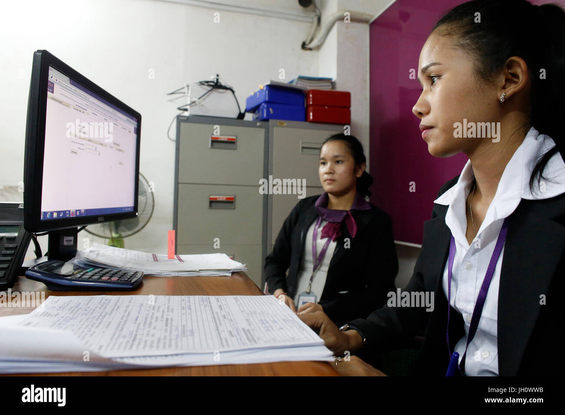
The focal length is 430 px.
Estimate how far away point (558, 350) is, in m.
0.566
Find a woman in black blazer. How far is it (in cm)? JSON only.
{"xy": [342, 237], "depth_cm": 141.3}
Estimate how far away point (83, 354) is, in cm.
39.1
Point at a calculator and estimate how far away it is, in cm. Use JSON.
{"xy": [83, 276], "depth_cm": 65.1}
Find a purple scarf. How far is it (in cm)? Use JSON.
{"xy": [339, 216], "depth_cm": 145.0}
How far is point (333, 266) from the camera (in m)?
1.384
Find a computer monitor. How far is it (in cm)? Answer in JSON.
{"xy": [76, 155], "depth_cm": 70.0}
